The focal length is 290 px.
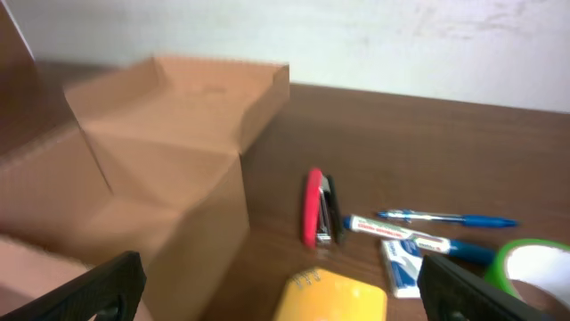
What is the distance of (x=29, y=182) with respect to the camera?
26.9 centimetres

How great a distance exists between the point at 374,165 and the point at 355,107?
0.176 metres

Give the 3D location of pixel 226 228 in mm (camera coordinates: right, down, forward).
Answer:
(-50, 62, 260)

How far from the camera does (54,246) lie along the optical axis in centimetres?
30.1

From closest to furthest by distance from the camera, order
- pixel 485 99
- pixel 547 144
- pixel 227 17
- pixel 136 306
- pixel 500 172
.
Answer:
pixel 136 306
pixel 500 172
pixel 547 144
pixel 485 99
pixel 227 17

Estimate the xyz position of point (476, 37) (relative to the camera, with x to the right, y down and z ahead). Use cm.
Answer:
(33.0, -20.8, 48.5)

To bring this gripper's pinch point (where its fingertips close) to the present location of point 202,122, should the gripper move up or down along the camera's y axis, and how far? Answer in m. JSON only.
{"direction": "up", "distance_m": 0.074}

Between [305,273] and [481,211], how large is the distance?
0.219 meters

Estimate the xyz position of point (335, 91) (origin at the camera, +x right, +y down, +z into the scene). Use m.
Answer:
(0.109, -0.141, 0.597)

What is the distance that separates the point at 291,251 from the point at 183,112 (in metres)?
0.194

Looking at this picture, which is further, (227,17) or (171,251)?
(227,17)

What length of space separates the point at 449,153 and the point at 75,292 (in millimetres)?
452

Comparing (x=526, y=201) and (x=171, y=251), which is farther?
(x=526, y=201)

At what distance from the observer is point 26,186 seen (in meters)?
0.267

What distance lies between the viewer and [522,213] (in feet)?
1.049

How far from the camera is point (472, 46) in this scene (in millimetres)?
494

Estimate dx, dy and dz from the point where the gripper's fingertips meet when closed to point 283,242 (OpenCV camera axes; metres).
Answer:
(0.001, 0.051, 0.204)

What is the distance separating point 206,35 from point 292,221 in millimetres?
508

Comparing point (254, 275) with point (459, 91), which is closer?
point (254, 275)

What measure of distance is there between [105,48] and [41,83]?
172 mm

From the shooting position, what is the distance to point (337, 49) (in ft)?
1.871

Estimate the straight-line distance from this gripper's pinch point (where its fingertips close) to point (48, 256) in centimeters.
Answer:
16.2

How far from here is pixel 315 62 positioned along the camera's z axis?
59.9cm

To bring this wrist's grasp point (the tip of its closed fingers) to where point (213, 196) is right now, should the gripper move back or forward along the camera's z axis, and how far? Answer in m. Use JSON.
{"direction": "forward", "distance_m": 0.130}

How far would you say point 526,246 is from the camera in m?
0.229

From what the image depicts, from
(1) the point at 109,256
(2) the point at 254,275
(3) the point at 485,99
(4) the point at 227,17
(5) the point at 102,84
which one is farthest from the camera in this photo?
(4) the point at 227,17

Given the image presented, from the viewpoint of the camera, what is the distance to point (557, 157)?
39.9 centimetres
